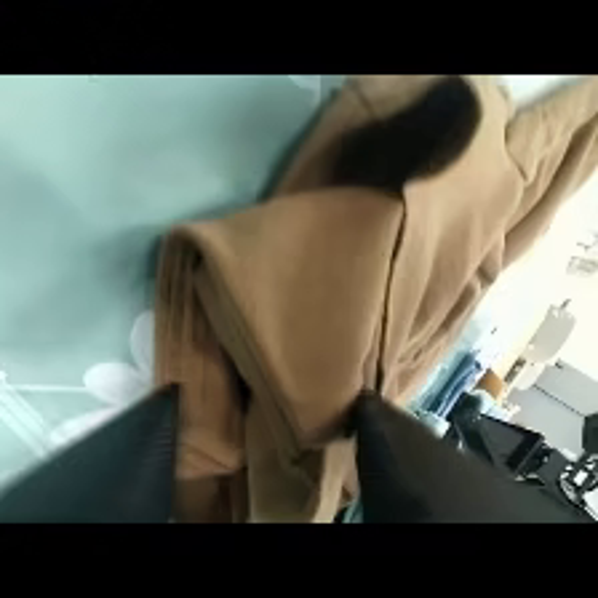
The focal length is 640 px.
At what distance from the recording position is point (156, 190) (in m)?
0.170

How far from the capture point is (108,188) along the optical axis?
0.156 metres

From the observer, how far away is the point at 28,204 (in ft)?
0.457

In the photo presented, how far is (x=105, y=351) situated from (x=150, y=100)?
3.05 inches

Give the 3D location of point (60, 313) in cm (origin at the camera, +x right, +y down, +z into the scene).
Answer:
(-5.7, 0.1, 16.7)

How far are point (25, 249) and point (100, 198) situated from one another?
2.2 cm

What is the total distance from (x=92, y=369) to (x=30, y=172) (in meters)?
0.074

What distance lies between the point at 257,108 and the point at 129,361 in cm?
8.8

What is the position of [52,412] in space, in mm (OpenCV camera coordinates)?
(-66, 30, 188)

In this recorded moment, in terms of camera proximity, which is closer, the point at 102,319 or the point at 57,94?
the point at 57,94

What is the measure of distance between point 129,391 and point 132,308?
3.8 cm

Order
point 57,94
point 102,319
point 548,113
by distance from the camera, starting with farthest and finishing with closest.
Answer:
1. point 548,113
2. point 102,319
3. point 57,94

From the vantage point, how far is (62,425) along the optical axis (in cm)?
19.6

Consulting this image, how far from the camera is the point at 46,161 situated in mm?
137

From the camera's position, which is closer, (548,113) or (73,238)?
(73,238)

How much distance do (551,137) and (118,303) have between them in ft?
1.216

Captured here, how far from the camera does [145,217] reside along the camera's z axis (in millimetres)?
173

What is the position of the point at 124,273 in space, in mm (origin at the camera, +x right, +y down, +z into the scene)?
(-43, -10, 179)

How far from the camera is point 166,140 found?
162 mm

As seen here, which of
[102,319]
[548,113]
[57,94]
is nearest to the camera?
[57,94]

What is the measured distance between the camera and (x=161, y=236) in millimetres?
183

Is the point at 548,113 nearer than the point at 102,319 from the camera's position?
No

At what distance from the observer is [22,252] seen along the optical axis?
0.478 feet
